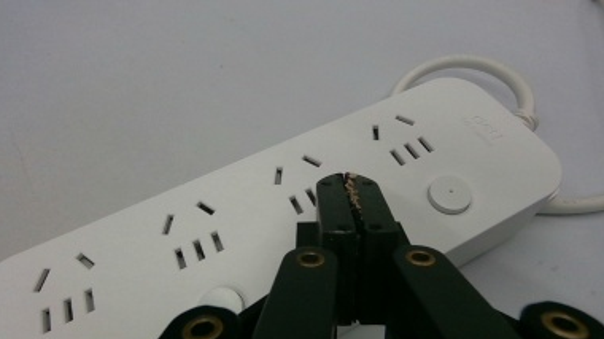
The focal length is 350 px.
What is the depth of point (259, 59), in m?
0.228
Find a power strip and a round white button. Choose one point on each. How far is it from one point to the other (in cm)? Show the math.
Power strip: pixel (283, 215), depth ≈ 11.8 cm
Round white button: pixel (449, 194), depth ≈ 11.7 cm
Offset in the image plane ≈ 5.7 cm
Depth offset = 11.8 - 11.7 = 0.1 cm
Straight-line distance = √(offset in the image plane² + depth offset²) = √(5.7² + 0.1²) = 5.7 cm
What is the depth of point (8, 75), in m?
0.227
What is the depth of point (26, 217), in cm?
16.1
